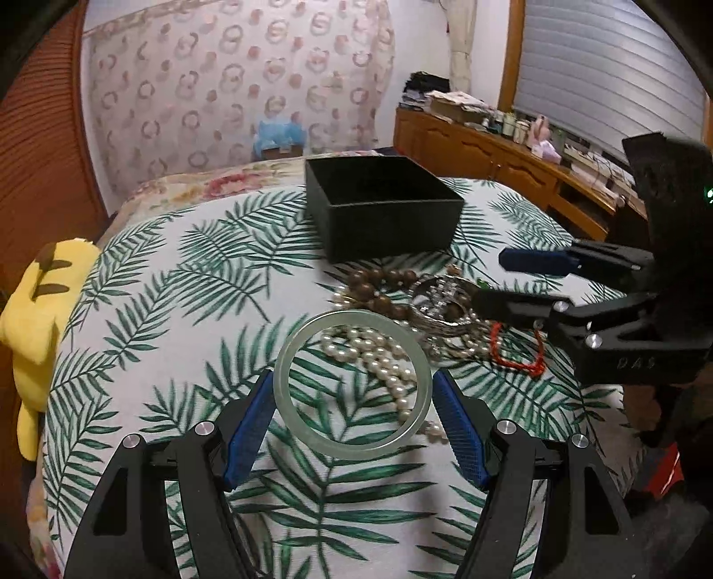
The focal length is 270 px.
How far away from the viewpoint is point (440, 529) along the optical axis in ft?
0.33

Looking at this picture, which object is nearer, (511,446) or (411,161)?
(511,446)

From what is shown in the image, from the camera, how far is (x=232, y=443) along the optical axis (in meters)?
0.07

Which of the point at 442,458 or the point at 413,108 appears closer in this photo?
the point at 442,458

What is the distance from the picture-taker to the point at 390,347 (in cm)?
17.9

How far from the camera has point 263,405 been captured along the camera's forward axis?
0.10 metres

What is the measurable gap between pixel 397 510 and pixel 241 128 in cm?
219.1

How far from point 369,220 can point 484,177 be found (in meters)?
1.53

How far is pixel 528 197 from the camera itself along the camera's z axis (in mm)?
1131

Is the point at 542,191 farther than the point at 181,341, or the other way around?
the point at 542,191

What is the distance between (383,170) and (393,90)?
217.3cm

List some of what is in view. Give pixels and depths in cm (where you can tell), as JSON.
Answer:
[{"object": "jade bangle", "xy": [352, 386]}, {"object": "pearls", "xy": [378, 356], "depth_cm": 17.1}]

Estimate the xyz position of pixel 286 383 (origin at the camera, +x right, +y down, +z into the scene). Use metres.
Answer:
(-0.029, 0.033, 0.108)

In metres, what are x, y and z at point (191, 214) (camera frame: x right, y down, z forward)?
(-0.207, -0.111, 0.287)

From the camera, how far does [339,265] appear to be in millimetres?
236

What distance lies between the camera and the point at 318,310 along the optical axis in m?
0.20

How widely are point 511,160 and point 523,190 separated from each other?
18.4 centimetres

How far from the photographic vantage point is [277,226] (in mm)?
274
